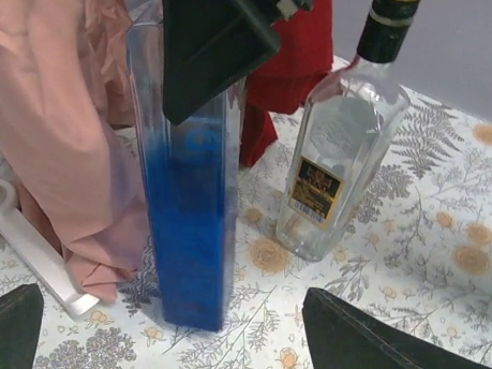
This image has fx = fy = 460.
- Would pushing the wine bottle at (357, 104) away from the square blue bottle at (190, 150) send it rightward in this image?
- yes
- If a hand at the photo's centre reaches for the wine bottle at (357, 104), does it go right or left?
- right
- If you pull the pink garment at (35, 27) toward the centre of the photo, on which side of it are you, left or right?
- right
